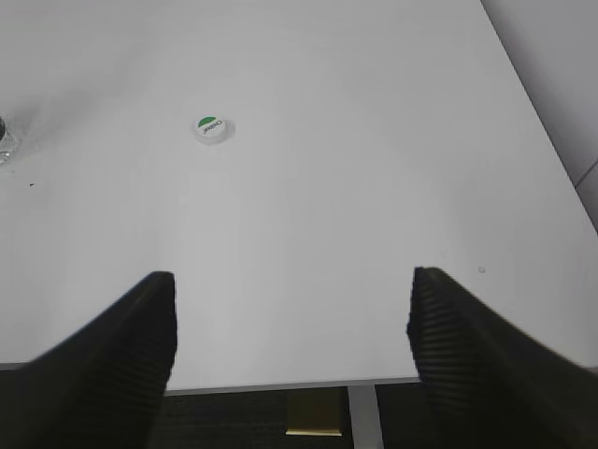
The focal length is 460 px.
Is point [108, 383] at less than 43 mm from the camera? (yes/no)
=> No.
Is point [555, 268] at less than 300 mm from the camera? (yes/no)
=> No.
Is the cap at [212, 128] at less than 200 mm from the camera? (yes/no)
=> No.
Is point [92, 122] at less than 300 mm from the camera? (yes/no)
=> No.
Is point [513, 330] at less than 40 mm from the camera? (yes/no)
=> No.
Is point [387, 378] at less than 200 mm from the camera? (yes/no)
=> No.
